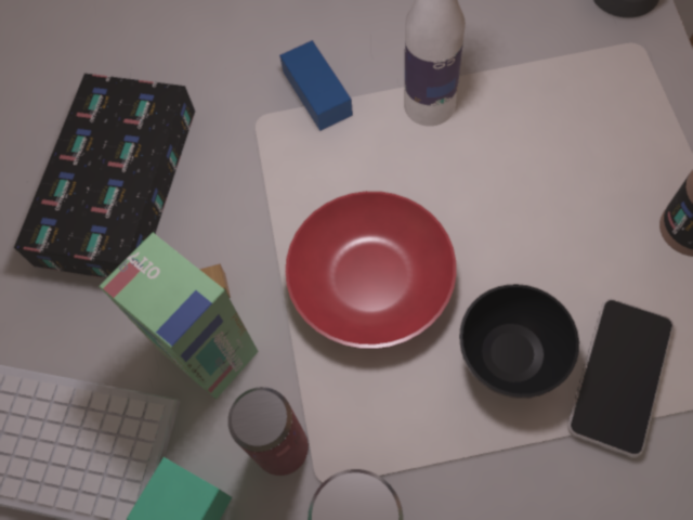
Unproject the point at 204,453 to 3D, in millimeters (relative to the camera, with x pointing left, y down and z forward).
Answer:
(138, 188, 739)

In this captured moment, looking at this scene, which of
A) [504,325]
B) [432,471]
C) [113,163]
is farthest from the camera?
[113,163]

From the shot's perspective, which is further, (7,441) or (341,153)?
(341,153)

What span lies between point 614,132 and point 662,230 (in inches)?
5.11

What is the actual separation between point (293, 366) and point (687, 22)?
174.8cm

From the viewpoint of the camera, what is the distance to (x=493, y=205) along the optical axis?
2.716 feet

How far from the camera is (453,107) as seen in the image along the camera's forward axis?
86.5 centimetres

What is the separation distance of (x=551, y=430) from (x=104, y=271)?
0.481m

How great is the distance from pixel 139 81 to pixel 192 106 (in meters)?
0.065

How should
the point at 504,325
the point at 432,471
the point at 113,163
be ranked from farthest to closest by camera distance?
the point at 113,163 > the point at 504,325 > the point at 432,471

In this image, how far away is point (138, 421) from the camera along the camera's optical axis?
2.421 ft

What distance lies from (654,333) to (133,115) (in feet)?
1.959

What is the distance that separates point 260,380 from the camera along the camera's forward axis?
2.510 feet

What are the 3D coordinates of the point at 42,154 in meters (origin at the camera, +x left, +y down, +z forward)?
(0.357, -0.124, 0.893)

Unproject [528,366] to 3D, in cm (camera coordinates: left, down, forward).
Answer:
(-18.0, 10.5, 74.8)

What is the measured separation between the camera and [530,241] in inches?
31.80

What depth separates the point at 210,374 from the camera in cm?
70.8

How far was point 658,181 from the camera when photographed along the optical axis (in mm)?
828

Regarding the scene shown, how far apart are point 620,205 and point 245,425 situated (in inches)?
18.54

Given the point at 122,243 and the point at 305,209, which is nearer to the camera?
the point at 122,243

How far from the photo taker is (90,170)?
2.690 ft

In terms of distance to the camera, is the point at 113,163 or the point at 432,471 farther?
the point at 113,163

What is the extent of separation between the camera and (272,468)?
68.2 centimetres
